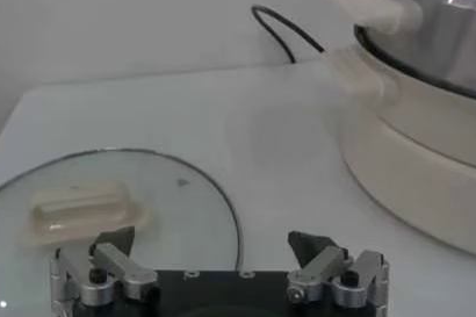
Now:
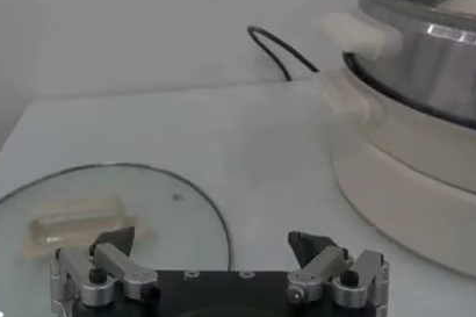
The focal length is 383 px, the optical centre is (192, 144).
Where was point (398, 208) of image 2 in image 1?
[412, 190]
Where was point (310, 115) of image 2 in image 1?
[316, 97]
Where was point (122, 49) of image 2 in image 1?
[122, 32]
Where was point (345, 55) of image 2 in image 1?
[357, 30]
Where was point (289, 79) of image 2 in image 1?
[293, 61]
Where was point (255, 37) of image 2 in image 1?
[259, 17]
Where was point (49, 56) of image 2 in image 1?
[47, 40]
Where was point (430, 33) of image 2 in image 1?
[450, 3]
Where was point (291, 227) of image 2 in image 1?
[300, 215]
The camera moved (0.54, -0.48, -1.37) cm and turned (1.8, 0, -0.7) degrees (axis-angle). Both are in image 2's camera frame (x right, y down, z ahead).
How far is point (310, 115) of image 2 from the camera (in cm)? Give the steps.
In image 1: (316, 97)
Lens distortion: small
Without the rotation = (316, 97) rotated by (-1.8, 0, 0.7) degrees = (316, 111)
Disparity in x = 316 - 310 = 6 px, too small to triangulate
Estimated depth ~ 58.1 cm
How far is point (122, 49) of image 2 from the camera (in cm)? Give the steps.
In image 1: (122, 32)
Lens distortion: small
Without the rotation = (122, 32) rotated by (-1.8, 0, 0.7) degrees = (124, 44)
Disparity in y = 44 - 49 = -5 px, too small to triangulate
Estimated depth ~ 61.6 cm
